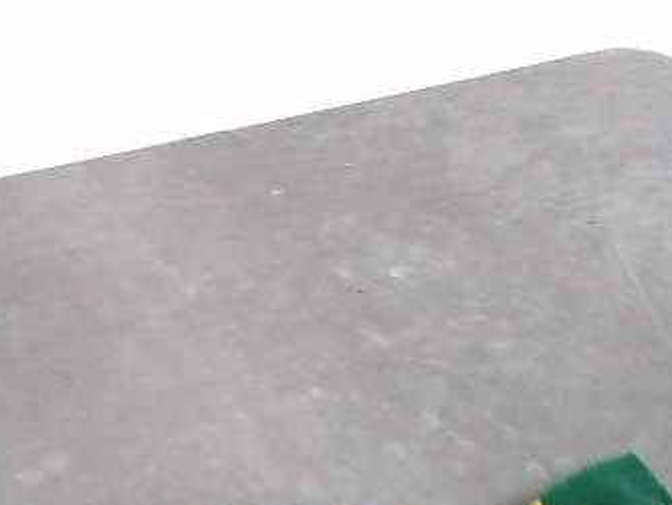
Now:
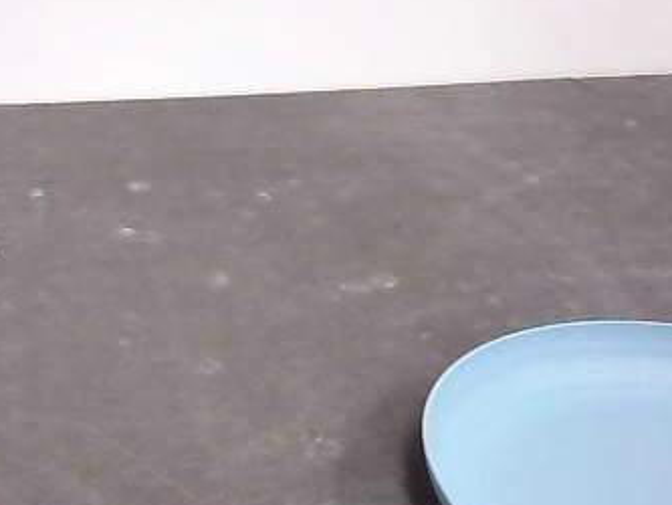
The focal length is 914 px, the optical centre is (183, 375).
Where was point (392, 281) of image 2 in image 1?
[63, 461]
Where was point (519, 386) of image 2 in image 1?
out of view
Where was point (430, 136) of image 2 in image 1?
[99, 237]
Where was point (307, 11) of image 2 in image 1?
out of view
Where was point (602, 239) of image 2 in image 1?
[245, 365]
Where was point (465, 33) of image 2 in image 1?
[123, 106]
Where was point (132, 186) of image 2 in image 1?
out of view
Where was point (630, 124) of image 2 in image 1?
[276, 193]
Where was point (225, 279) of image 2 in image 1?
out of view
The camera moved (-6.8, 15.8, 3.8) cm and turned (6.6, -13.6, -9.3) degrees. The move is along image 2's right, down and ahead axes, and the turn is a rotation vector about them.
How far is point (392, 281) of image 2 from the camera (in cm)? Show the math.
Match in image 1: (63, 461)
Lens distortion: small
With the camera's turn undone = (63, 461) rotated by (-6.6, 13.6, 9.3) degrees = (259, 565)
Shift in y = 565 - 281 = 284 px
Pixels from centre = 565 - 375 = 190 px
Depth = (focal length * move down - pixels from centre * move ahead) / shift = (914 * 15.8 - 190 * 3.8) / 284 = (14441.2 - 722) / 284 = 13719.2 / 284 = 48.3 cm
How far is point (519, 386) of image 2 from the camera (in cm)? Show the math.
Match in image 1: out of view, so can't triangulate
Depth by eye: about 37.5 cm
